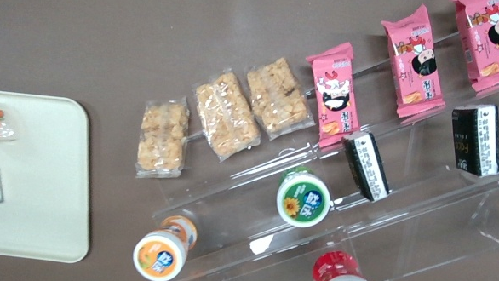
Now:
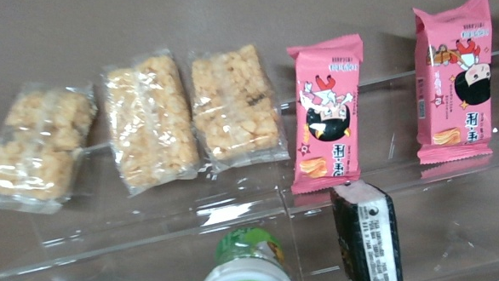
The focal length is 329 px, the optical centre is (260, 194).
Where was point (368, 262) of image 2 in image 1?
[364, 171]
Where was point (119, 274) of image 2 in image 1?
[213, 218]
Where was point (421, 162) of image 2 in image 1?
[400, 116]
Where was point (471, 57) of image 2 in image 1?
[420, 46]
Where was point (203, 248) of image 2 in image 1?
[265, 193]
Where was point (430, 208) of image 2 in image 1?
[416, 148]
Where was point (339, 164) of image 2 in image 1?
[346, 124]
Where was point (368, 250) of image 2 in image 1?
[363, 164]
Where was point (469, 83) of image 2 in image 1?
[421, 62]
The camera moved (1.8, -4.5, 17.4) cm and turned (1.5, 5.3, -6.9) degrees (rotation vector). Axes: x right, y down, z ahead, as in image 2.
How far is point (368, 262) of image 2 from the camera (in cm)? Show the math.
Same point in image 1: (364, 171)
Lens distortion: small
Without the rotation = (364, 171) rotated by (-1.5, -5.3, 6.9) degrees = (333, 191)
Shift in y = 191 - 262 = -71 px
Pixels from centre = 191 - 194 = -3 px
Depth = (focal length · move down - pixels from centre · move ahead) / shift = (329 · (-4.5) - (-3) · 17.4) / (-71) = (-1480.5 - (-52.2)) / (-71) = -1428.3 / (-71) = 20.1 cm
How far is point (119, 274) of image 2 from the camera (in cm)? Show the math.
Same point in image 1: (213, 218)
Lens distortion: small
Without the rotation = (213, 218) rotated by (-1.5, -5.3, 6.9) degrees = (178, 219)
Shift in x = 178 - 119 = 59 px
Pixels from centre = 178 - 260 = -82 px
Depth = (focal length · move right - pixels from centre · move ahead) / shift = (329 · 1.8 - (-82) · 17.4) / 59 = (592.2 - (-1426.8)) / 59 = 2019 / 59 = 34.2 cm
